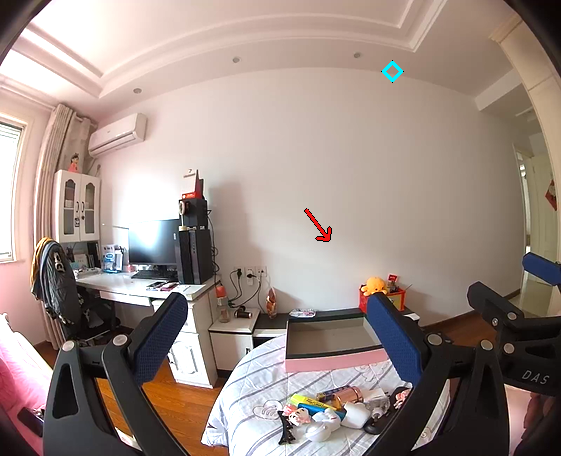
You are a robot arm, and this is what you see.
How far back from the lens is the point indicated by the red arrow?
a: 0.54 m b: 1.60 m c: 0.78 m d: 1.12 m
b
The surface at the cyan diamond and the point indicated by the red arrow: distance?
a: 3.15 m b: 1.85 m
b
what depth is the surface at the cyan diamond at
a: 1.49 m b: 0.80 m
a
